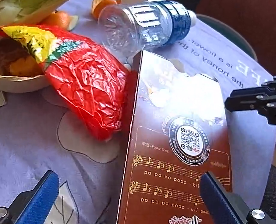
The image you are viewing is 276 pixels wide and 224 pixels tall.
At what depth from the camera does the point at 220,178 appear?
0.147 meters

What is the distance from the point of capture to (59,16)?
0.219 m

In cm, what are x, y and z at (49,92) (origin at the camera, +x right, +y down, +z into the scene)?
(-8.9, -2.1, 18.1)

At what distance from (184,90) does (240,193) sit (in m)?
0.121

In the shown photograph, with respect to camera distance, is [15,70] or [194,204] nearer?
[194,204]

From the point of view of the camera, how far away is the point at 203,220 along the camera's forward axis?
0.399 feet

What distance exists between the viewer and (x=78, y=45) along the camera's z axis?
0.569 feet

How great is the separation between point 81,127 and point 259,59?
0.804 m

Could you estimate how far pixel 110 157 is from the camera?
6.28 inches

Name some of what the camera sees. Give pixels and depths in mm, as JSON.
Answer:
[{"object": "red snack bag", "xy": [86, 88], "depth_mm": 154}, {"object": "brown snack box", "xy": [174, 150], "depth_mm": 143}]

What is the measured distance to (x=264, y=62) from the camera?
2.215ft

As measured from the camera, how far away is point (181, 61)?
26.3 centimetres

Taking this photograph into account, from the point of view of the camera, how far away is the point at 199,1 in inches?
27.02

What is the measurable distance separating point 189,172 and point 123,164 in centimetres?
5.2

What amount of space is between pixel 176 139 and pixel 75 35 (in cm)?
14.9

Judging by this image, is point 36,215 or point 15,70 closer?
point 36,215

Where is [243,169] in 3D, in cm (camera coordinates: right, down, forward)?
(11.7, 6.1, 18.4)

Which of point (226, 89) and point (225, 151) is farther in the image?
point (226, 89)
